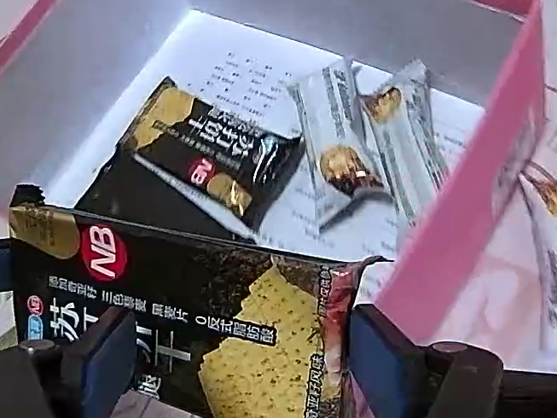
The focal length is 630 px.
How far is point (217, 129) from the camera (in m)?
0.40
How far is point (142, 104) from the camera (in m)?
0.45
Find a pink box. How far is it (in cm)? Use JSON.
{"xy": [228, 8], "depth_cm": 43.8}
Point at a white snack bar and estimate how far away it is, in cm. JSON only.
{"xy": [398, 107], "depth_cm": 33.4}
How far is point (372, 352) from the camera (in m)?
0.12
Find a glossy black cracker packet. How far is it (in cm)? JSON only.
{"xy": [237, 327], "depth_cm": 15.4}
